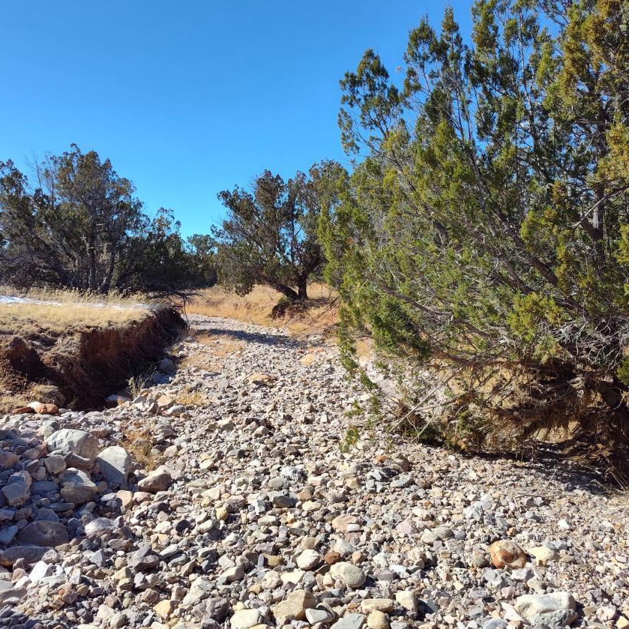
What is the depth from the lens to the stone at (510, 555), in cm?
333.4
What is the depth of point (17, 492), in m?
4.266
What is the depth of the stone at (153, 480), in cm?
477.0
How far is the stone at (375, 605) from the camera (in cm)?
290.2
